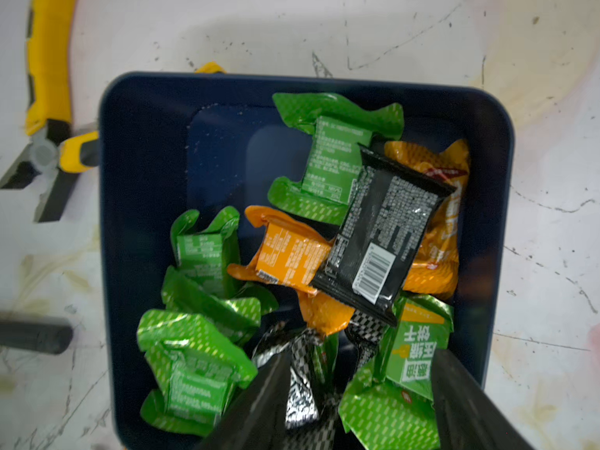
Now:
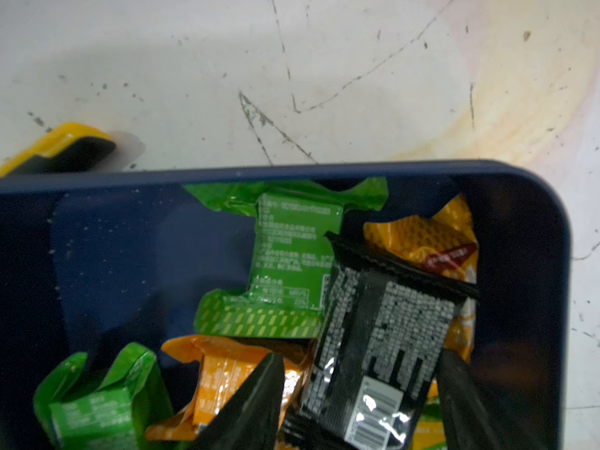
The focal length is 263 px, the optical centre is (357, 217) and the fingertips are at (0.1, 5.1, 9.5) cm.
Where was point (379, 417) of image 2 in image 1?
[377, 272]
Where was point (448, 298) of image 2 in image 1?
[434, 192]
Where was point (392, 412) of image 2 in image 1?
[386, 269]
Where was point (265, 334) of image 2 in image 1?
[309, 216]
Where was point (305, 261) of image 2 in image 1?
[342, 167]
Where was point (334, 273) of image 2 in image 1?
[360, 176]
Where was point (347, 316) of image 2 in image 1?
[364, 199]
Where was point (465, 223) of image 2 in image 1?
[463, 158]
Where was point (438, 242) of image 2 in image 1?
[436, 163]
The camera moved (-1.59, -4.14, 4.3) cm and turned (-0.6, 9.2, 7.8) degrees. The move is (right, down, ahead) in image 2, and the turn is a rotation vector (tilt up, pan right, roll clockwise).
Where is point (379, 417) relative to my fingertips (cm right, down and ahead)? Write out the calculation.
In image 1: (377, 272)
Lens distortion: small
With the camera's turn undone = (377, 272) rotated by (0.6, -9.2, -7.8) degrees = (342, 269)
Parallax in y = 269 − 417 = -148 px
Pixels from centre = 269 − 217 = 52 px
Depth = (focal length × move down − pixels from centre × move ahead) / parallax = (263 × (-4.14) − 52 × 4.3) / (-148) = (-1088.82 − 223.6) / (-148) = -1312.42 / (-148) = 8.9 cm
Right of the camera ≈ 0.7 cm
Down from the camera ≈ 6.3 cm
Offset = (right, down, depth) − fingertips = (0.7, 6.3, 8.9) − (0.1, 5.1, 9.5) = (0.6, 1.2, -0.6) cm
Would closing now pinch that exact spot? yes
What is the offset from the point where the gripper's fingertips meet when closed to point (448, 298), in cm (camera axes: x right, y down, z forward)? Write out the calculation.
In image 1: (434, 192)
Lens distortion: small
With the camera's turn undone = (434, 192) rotated by (0.6, -9.2, -7.8) degrees = (386, 183)
Parallax in y = 183 − 298 = -115 px
Pixels from centre = 183 − 217 = -34 px
Depth = (focal length × move down − pixels from centre × move ahead) / parallax = (263 × (-4.14) − (-34) × 4.3) / (-115) = (-1088.82 − (-146.2)) / (-115) = -942.62 / (-115) = 8.2 cm
Right of the camera = (x − centre x) × depth / focal length = (448 − 357) × 8.2 / 263 = 2.8 cm
Down from the camera = (y − centre y) × depth / focal length = (298 − 217) × 8.2 / 263 = 2.5 cm
Offset = (right, down, depth) − fingertips = (2.8, 2.5, 8.2) − (0.1, 5.1, 9.5) = (2.7, -2.6, -1.3) cm
Would closing now pinch that exact spot? no
